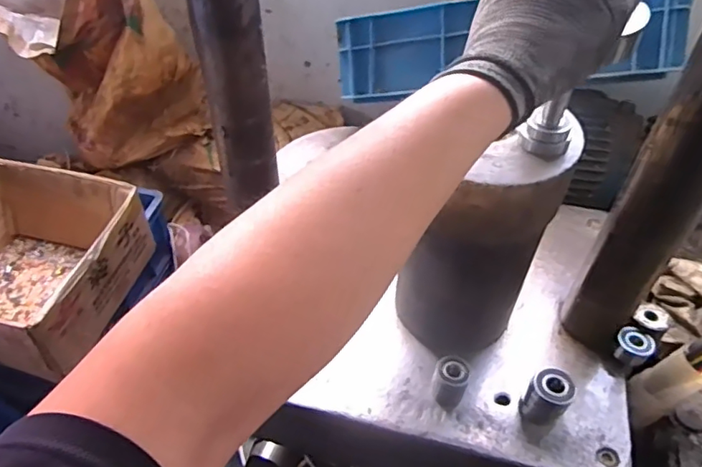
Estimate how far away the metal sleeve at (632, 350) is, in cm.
58.8
